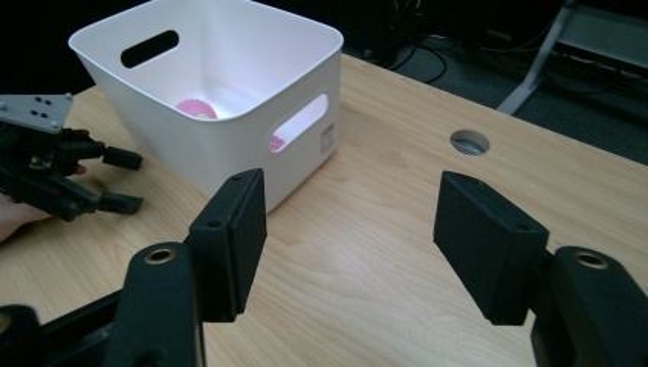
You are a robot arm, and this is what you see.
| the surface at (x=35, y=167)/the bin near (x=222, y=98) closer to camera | The surface at (x=35, y=167). |
